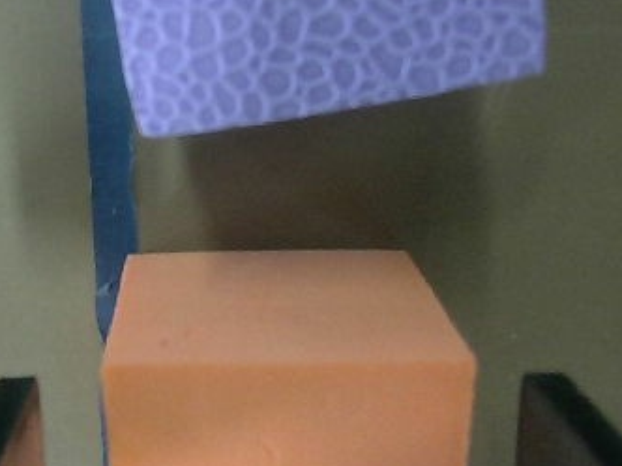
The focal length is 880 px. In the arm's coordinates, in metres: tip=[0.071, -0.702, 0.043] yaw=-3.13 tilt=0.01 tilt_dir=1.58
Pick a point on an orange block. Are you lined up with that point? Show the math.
Orange block: at (287, 390)
Spot straight below the gripper: (280, 401)
Error right in the image ~ 0.000 m
Error up in the image ~ 0.011 m
Image right, in the arm's axes = (cos(yaw), sin(yaw)) = (cos(-3.13), sin(-3.13)) = (-1.000, -0.012)
Image up, in the arm's axes = (-sin(yaw), cos(yaw)) = (0.012, -1.000)
Move = error right * image right + error up * image up = 0.000 * (-1.000, -0.012) + 0.011 * (0.012, -1.000) = (0.000, -0.011) m
Target = tip + move = (0.071, -0.702) + (0.000, -0.011) = (0.071, -0.713) m
Distance to move = sqrt(0.000**2 + (-0.011)**2) = 0.011 m
Lined up (within 0.02 m)? 0.011 < 0.02, so yes
